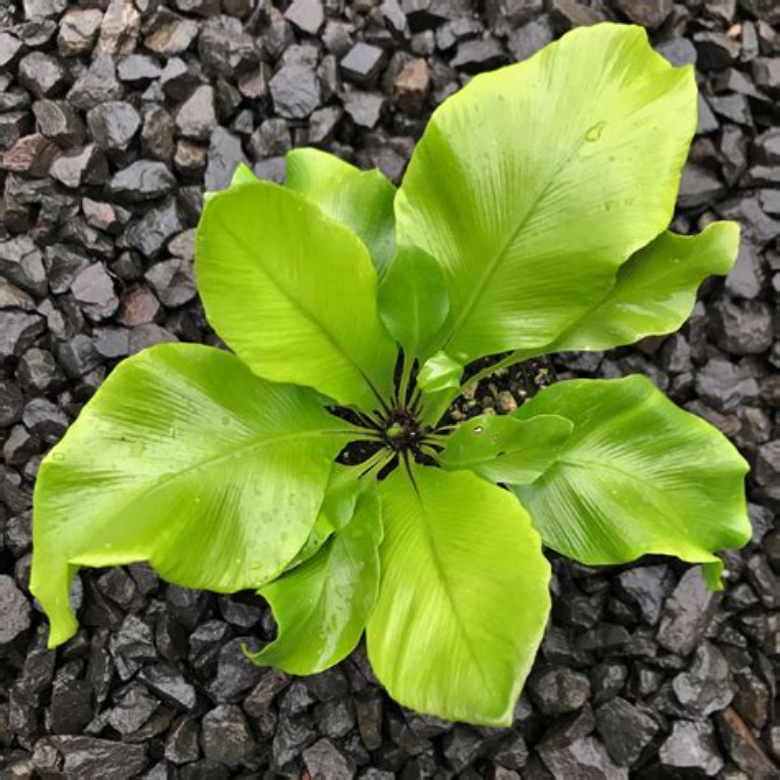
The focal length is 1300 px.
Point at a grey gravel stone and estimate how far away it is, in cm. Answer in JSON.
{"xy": [687, 614], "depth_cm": 64.8}
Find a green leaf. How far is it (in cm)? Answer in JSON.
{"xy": [547, 183], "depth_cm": 54.7}
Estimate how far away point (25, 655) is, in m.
0.656
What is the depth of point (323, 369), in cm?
56.8
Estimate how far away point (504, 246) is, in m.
0.563
